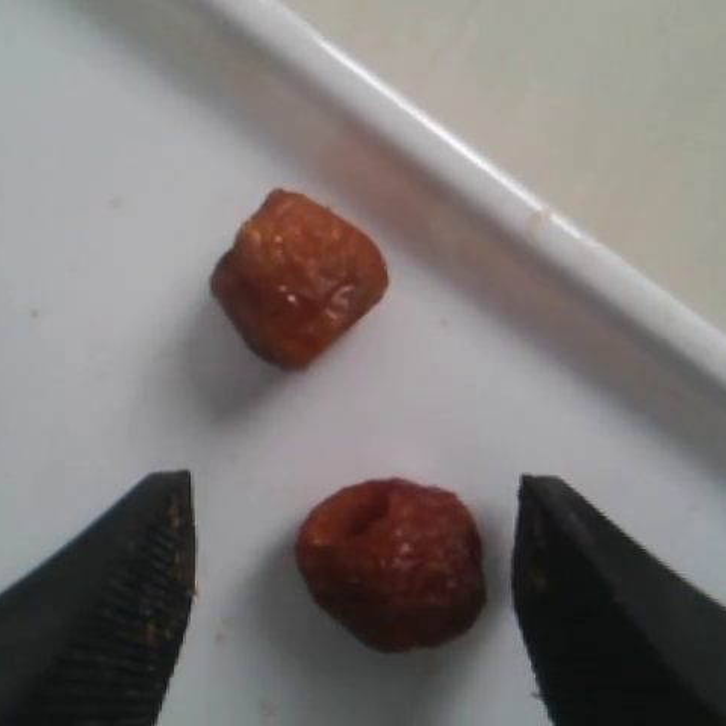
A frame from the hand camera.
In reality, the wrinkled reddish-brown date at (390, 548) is 28 mm wide.
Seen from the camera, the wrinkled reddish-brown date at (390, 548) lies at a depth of 108 mm.
